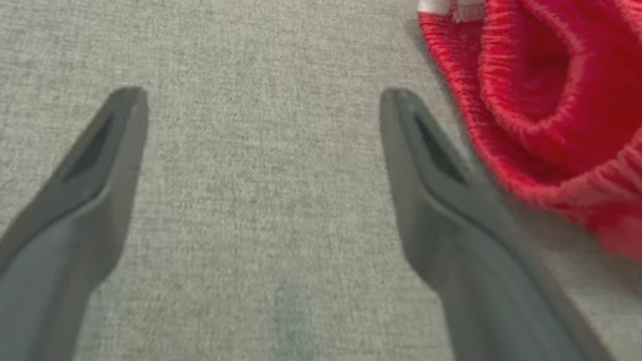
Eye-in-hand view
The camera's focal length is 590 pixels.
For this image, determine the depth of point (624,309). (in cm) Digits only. 18.2
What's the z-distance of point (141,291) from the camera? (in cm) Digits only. 13.8
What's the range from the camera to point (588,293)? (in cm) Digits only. 18.1
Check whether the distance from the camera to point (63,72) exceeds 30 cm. no
